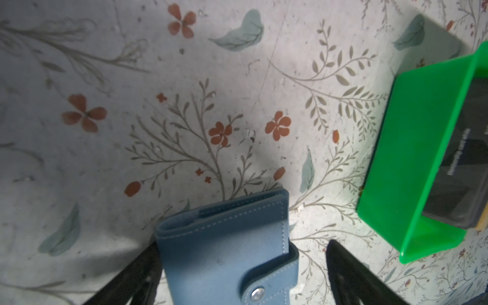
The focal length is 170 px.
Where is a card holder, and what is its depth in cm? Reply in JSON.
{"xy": [224, 251], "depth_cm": 9.4}
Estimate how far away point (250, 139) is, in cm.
10.0
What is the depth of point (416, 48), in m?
0.128
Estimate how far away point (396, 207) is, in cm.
11.6
